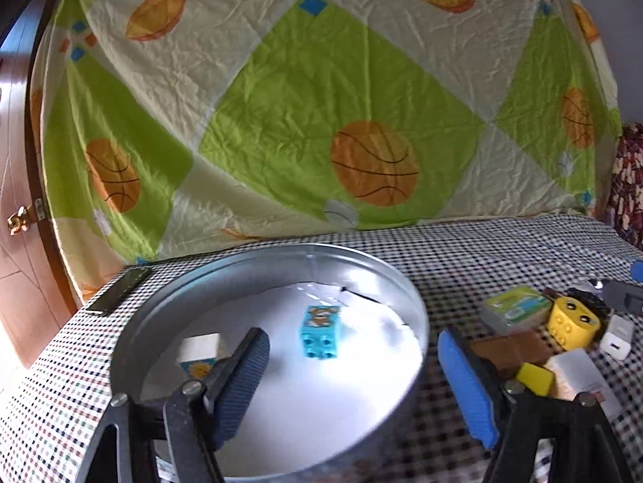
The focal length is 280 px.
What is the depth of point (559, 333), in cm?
21.5
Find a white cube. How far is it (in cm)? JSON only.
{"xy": [201, 350], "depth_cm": 19.9}
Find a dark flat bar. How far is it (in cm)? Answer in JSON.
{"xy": [120, 296], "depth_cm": 34.5}
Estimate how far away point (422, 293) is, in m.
0.33
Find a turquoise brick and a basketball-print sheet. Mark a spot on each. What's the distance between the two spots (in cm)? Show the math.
Turquoise brick: pixel (319, 329), depth ≈ 22.4 cm
Basketball-print sheet: pixel (316, 109), depth ≈ 39.9 cm
Difference across the image ≈ 30.3 cm
Depth difference = 39.9 - 22.4 = 17.5 cm
Straight-line distance = √(difference across the image² + depth difference²) = √(30.3² + 17.5²) = 35.0 cm
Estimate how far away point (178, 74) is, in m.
0.32
